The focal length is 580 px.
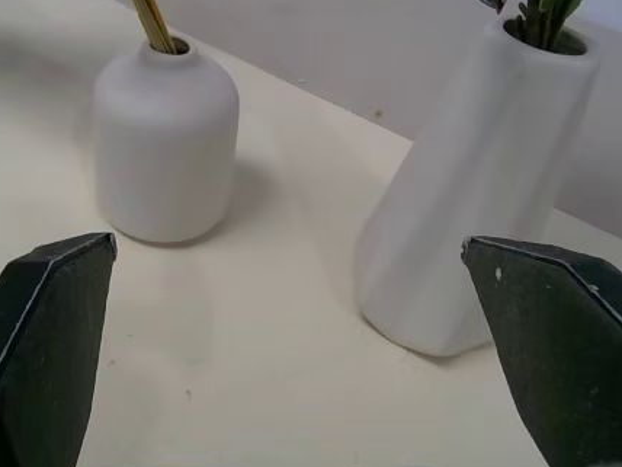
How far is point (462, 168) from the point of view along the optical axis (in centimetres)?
22.4

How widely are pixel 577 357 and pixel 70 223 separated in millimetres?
263

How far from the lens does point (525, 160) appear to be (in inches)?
8.53

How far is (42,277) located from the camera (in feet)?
0.233

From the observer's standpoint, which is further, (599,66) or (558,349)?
(599,66)

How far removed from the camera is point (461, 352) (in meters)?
0.282

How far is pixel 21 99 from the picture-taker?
1.174 ft

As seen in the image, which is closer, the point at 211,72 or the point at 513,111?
the point at 513,111

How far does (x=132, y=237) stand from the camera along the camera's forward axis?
0.950ft

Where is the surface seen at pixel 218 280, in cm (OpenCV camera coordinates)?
(-4.6, 2.3, 28.3)

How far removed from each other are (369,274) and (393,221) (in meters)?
0.030

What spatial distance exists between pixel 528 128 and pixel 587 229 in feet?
0.635

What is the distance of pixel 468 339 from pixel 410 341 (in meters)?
0.025

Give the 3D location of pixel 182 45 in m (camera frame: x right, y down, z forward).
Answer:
(-0.060, -0.088, 0.262)

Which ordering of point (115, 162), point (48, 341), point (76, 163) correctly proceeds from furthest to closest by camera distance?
point (76, 163) → point (115, 162) → point (48, 341)

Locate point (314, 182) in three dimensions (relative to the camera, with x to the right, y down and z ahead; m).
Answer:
(0.002, -0.032, 0.358)

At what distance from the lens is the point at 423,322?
26.3 cm

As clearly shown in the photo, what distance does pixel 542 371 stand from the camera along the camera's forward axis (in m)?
0.087

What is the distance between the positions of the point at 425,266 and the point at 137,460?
13.6cm

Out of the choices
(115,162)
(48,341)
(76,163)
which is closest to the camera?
(48,341)

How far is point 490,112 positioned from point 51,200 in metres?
0.221

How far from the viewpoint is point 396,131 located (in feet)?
1.391

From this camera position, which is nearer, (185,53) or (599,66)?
(599,66)
